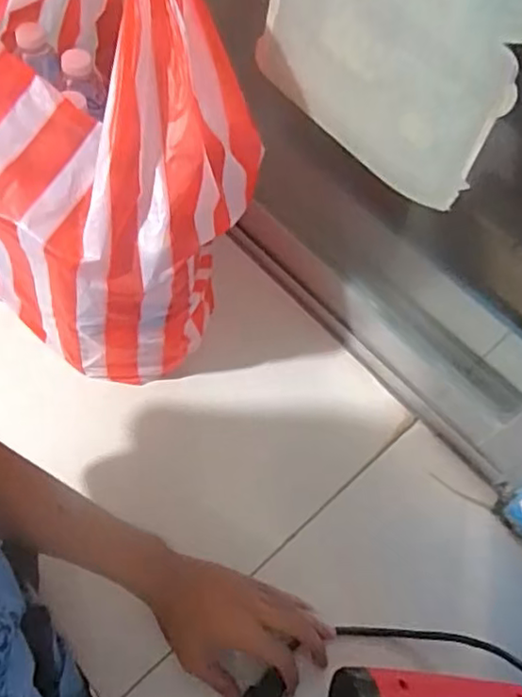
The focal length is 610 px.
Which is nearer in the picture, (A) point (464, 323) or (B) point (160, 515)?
(B) point (160, 515)

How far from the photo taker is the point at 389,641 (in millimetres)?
603

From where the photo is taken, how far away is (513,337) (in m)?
0.793

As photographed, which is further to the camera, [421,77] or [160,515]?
[160,515]

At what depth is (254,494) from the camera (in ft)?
2.107

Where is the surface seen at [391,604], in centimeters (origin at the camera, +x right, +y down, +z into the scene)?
(12.4, 25.5, 66.0)

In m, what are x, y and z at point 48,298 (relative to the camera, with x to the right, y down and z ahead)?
(-0.204, -0.048, 0.557)

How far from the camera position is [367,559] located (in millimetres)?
685

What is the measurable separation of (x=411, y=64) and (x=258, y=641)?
0.487 m

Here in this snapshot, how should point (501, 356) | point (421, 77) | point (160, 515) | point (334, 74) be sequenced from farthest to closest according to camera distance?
point (501, 356) > point (160, 515) > point (334, 74) > point (421, 77)

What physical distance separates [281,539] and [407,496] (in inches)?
6.10

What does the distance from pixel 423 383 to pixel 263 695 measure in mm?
349

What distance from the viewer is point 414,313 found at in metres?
0.735

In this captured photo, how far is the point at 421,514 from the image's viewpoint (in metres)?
0.688

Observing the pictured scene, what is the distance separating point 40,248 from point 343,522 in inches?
17.29

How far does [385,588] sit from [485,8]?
1.746 ft

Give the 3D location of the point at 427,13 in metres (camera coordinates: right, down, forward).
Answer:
(0.118, -0.247, 0.458)

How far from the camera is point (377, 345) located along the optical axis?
2.345 feet

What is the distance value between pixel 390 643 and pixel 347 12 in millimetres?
556

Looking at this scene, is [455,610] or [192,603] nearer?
[192,603]

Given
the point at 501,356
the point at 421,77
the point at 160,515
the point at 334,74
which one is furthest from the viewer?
the point at 501,356

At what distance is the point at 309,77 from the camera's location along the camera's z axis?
572 millimetres

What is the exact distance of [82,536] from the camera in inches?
18.88
